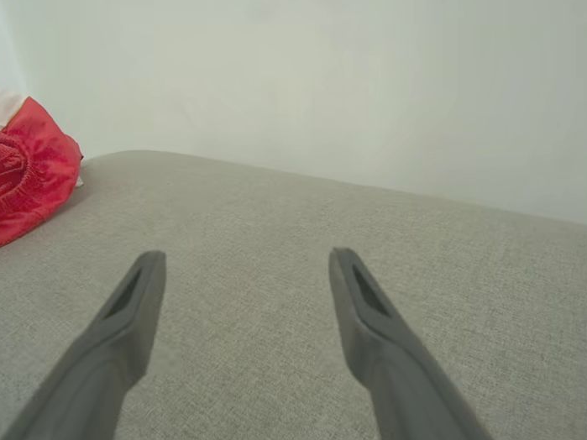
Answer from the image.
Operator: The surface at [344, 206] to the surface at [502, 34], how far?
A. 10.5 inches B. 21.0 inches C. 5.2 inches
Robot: A
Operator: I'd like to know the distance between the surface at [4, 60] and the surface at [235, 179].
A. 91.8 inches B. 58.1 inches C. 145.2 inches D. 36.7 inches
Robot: D
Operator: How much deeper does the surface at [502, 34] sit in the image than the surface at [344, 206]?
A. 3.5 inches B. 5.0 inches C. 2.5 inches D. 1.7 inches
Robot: A
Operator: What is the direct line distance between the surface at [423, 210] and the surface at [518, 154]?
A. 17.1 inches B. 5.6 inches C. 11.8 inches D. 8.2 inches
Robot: D
